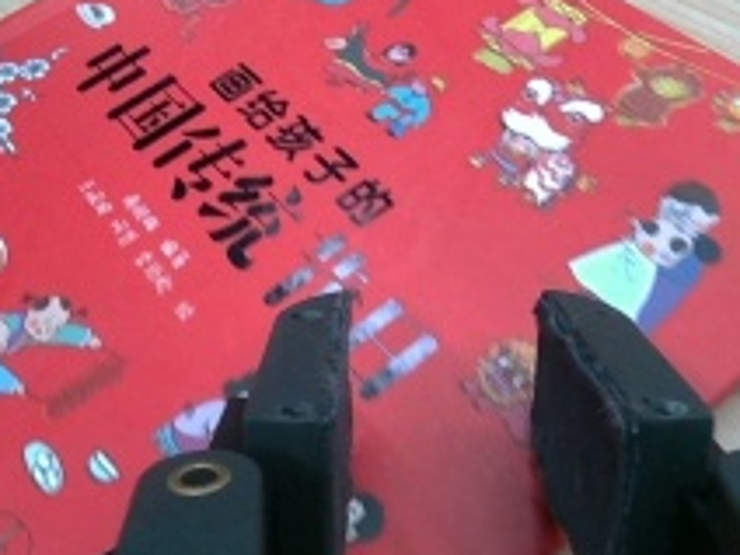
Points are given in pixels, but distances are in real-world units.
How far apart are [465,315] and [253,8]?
0.314 ft

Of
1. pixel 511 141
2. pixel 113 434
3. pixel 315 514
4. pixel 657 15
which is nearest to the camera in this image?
pixel 315 514

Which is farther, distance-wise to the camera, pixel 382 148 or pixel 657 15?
pixel 657 15

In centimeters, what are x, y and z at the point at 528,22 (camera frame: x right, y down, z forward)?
(3.3, -5.3, 16.1)

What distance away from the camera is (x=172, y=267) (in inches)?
5.39

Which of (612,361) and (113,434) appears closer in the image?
(612,361)

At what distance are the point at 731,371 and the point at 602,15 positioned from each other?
0.083 meters

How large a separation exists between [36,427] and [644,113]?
0.395 ft

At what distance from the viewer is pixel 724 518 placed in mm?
64

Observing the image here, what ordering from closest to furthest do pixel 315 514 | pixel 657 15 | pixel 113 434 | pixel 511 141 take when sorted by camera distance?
1. pixel 315 514
2. pixel 113 434
3. pixel 511 141
4. pixel 657 15

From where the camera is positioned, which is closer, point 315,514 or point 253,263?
point 315,514

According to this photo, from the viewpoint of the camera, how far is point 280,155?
14.9cm

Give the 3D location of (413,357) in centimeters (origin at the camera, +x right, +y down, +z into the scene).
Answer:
(0.7, 1.3, 12.0)

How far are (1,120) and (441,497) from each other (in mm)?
126

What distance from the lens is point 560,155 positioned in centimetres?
13.9

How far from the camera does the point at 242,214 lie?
0.464 ft

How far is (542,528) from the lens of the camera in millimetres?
102

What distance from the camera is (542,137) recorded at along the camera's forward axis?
14.2 cm

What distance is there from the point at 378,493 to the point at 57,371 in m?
0.059

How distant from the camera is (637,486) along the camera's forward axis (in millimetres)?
69

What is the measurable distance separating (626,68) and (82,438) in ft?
0.395

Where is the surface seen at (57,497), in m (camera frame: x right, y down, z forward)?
(-0.048, 0.034, 0.115)

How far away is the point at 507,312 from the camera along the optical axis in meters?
0.122
